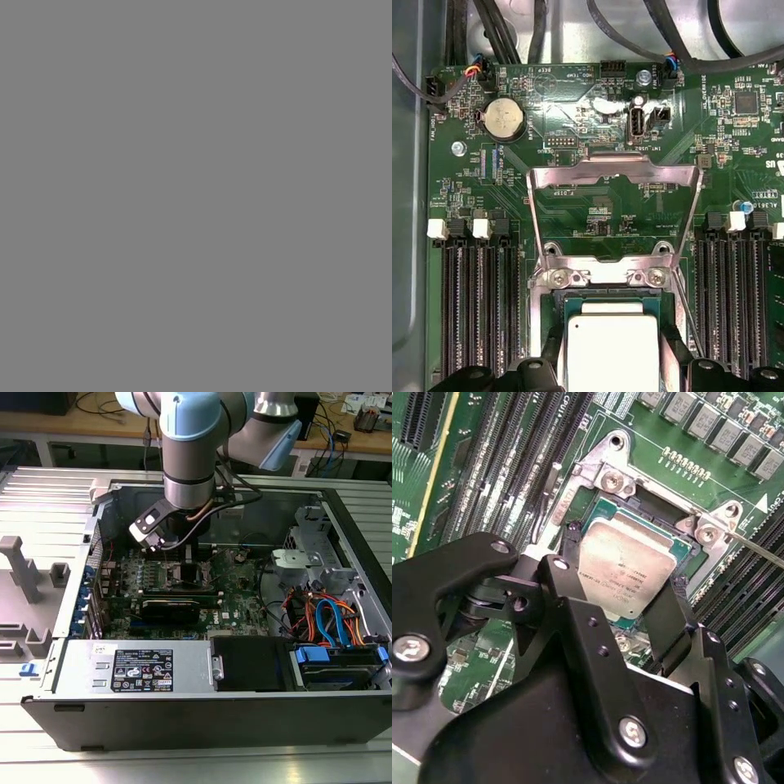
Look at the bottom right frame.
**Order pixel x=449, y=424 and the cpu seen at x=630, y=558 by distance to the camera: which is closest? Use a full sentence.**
Between the cpu seen at x=630, y=558 and pixel x=449, y=424, the nearer to the camera turns out to be pixel x=449, y=424.

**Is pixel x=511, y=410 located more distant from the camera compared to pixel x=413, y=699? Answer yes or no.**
yes

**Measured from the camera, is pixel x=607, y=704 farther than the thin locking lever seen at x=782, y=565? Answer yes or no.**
no

